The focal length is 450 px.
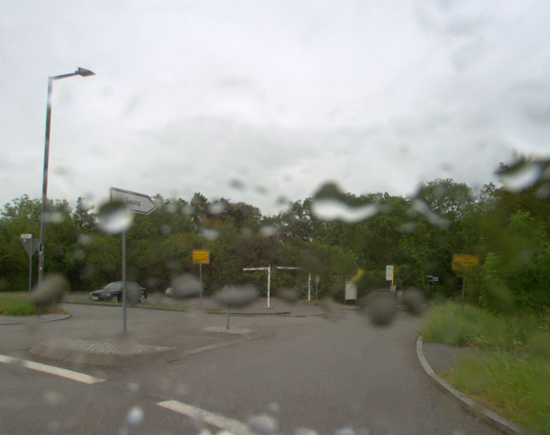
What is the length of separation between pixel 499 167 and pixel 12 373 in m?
17.3

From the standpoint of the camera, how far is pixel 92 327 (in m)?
11.4

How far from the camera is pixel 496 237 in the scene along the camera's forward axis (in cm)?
1762

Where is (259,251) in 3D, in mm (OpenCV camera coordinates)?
(-1641, 3327, 43428)

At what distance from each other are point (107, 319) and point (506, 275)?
1209 centimetres

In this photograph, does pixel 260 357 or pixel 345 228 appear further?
pixel 345 228

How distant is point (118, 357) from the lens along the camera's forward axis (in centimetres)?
679

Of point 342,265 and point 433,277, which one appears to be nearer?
point 342,265

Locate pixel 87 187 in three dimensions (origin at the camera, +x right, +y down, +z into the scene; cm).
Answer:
(-324, -48, 760)

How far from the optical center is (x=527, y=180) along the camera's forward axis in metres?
16.8

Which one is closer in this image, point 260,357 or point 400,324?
point 260,357

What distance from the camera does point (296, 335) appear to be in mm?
11933

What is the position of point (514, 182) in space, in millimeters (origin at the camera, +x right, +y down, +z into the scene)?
(8717, -1165, 17076)

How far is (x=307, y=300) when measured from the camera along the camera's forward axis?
105 feet

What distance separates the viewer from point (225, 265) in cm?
4088

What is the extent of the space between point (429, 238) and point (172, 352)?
3029 inches

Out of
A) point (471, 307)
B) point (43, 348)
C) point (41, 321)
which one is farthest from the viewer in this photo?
point (471, 307)

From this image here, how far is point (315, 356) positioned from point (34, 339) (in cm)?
568

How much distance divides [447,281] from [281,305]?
5256cm

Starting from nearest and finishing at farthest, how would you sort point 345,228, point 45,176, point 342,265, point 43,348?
point 43,348 → point 45,176 → point 342,265 → point 345,228

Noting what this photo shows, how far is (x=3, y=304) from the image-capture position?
48.0ft

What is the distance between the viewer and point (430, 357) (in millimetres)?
8822

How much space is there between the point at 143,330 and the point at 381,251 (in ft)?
170
